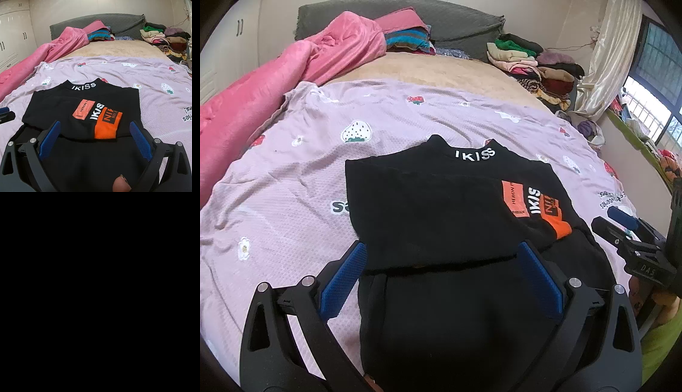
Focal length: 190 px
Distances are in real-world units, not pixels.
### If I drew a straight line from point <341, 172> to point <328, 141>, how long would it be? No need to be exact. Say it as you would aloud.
Ninety millimetres.

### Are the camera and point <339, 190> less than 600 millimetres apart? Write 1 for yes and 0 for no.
1

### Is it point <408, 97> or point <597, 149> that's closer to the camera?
Point <408, 97>.

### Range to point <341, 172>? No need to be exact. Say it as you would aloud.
Two hundred fifty-two millimetres.

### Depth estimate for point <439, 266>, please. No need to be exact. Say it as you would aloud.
One hundred ninety-six millimetres.

